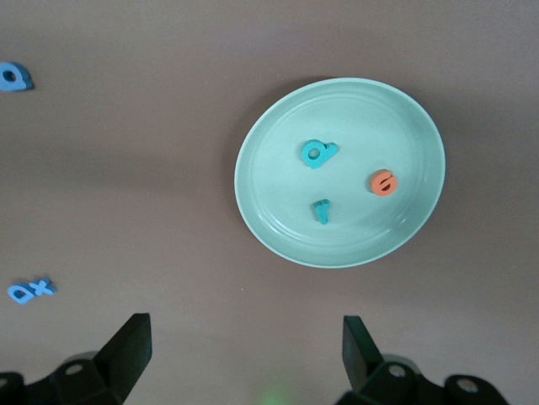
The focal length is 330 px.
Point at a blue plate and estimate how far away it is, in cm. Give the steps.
Pixel: (379, 126)
Edges: (235, 173), (444, 173)
Size in the image = 444 - 235 = 209 px
Real size: about 19.5 cm
Depth = focal length * real size / size in the image = 330 * 19.5 / 209 = 30.8 cm
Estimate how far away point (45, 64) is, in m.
0.295
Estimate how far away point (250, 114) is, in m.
0.308
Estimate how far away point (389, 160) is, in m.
0.317
